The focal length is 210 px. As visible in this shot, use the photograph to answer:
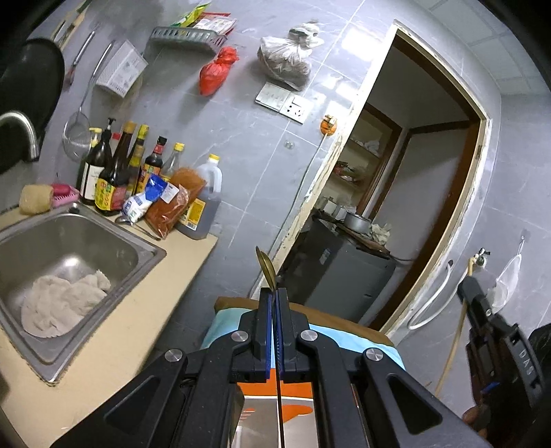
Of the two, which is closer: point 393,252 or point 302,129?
point 302,129

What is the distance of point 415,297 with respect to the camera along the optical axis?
33.14 inches

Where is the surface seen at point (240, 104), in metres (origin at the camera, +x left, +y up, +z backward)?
(0.101, 0.434, -0.575)

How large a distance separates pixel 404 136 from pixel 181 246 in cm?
219.4

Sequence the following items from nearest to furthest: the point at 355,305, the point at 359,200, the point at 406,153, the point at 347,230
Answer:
the point at 355,305, the point at 347,230, the point at 406,153, the point at 359,200

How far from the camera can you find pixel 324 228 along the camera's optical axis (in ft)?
4.587

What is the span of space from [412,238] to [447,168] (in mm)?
569

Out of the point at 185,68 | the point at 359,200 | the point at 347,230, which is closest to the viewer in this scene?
the point at 185,68

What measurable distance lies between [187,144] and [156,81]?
0.310 meters

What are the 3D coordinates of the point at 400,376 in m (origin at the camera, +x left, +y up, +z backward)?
(-0.043, -0.046, -0.051)

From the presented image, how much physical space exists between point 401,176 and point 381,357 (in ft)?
6.497

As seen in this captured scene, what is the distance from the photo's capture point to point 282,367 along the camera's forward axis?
67mm

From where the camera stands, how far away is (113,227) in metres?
0.443

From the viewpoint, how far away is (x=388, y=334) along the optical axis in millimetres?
917

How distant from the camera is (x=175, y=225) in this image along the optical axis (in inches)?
23.97

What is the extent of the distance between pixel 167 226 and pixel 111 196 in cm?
19.1

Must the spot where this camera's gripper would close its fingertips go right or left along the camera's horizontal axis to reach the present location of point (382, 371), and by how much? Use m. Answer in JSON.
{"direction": "right", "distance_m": 0.038}

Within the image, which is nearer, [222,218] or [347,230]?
[222,218]

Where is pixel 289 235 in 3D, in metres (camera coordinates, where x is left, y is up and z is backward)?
(-0.059, 0.017, -0.733)

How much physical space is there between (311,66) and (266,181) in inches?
17.70

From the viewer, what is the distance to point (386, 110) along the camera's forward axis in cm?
160.0

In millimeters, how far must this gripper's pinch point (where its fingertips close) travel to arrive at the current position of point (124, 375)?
241

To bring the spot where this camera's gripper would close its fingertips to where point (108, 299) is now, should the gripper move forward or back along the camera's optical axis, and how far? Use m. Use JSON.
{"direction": "forward", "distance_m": 0.136}

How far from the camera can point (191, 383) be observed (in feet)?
0.199

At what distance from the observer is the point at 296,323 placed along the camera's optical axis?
0.091 meters

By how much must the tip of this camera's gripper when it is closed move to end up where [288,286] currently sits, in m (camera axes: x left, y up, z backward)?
(-0.126, -0.329, -1.512)

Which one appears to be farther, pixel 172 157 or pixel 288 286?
pixel 288 286
